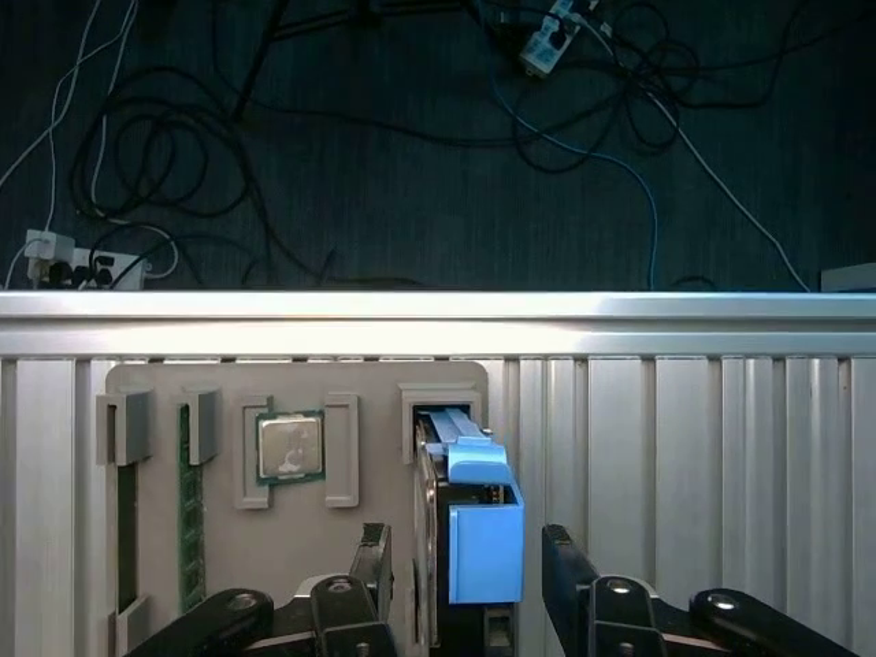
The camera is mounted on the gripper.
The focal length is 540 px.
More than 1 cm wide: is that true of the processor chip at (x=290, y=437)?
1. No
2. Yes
2. Yes

